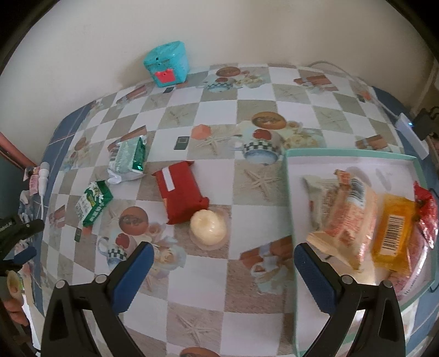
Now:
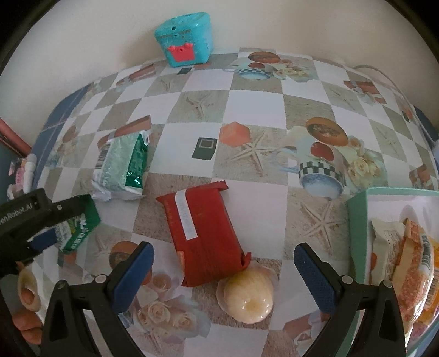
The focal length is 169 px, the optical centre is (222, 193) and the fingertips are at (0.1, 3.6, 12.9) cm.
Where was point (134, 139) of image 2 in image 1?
[136, 140]
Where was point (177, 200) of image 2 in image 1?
[164, 172]
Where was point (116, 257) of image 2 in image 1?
[123, 219]
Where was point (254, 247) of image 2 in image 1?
[213, 198]
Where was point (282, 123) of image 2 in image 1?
[233, 120]
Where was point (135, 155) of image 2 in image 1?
[138, 150]
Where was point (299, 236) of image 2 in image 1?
[242, 189]
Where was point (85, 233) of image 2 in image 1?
[101, 207]
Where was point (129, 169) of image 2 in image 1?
[134, 158]
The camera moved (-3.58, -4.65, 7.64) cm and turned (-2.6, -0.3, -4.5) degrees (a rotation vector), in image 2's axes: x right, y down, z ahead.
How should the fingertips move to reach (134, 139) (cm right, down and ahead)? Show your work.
Same point in image 1: (136, 140)
Lens distortion: too large to triangulate
Depth ≈ 14.3 cm
Right of the camera ≈ -8.6 cm
Down from the camera ≈ -5.3 cm
Offset = (right, down, depth) - fingertips = (-8.6, -5.3, 14.3) - (0.1, 3.6, 12.9) = (-8.7, -8.9, 1.4) cm
Is that point where the fingertips would close? no
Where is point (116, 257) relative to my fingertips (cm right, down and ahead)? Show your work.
Same point in image 1: (123, 219)
Lens distortion: too large to triangulate
Depth ≈ 13.3 cm
Right of the camera ≈ -10.4 cm
Down from the camera ≈ 6.3 cm
Offset = (right, down, depth) - fingertips = (-10.4, 6.3, 13.3) - (0.1, 3.6, 12.9) = (-10.5, 2.7, 0.4) cm
Is that point where the fingertips would close? no
